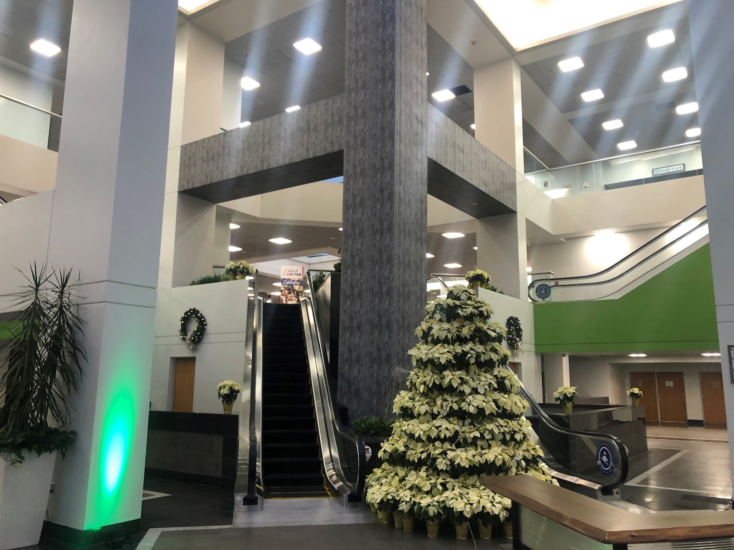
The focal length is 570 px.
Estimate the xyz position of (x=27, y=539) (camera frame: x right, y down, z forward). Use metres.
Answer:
(-2.71, 2.11, 4.59)

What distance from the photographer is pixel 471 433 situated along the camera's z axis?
5305 millimetres

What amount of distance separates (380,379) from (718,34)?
18.7 feet

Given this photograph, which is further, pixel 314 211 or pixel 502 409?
pixel 314 211

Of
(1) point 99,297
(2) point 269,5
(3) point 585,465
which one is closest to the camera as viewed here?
(1) point 99,297

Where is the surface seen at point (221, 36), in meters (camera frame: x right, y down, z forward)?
(-3.34, -5.50, 13.22)

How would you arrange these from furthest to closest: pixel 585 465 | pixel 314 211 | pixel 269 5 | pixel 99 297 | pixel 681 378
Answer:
1. pixel 681 378
2. pixel 314 211
3. pixel 269 5
4. pixel 585 465
5. pixel 99 297

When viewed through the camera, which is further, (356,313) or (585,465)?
(356,313)

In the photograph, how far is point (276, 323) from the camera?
424 inches

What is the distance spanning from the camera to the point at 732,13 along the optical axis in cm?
476

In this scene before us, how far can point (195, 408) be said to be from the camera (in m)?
10.7

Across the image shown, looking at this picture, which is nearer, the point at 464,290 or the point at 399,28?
the point at 464,290

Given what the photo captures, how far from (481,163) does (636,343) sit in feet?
16.2

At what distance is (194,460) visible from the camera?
326 inches

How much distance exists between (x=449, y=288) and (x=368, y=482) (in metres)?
2.11

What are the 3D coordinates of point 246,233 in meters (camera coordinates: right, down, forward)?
(-3.64, -1.24, 17.30)

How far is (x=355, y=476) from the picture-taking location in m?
6.30

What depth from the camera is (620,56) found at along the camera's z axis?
13734 millimetres

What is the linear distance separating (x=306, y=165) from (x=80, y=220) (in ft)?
18.3

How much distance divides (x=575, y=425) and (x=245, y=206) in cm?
933

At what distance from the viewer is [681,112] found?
16.7 m

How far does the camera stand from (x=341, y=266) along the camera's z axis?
400 inches

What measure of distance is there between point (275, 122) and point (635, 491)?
847 centimetres
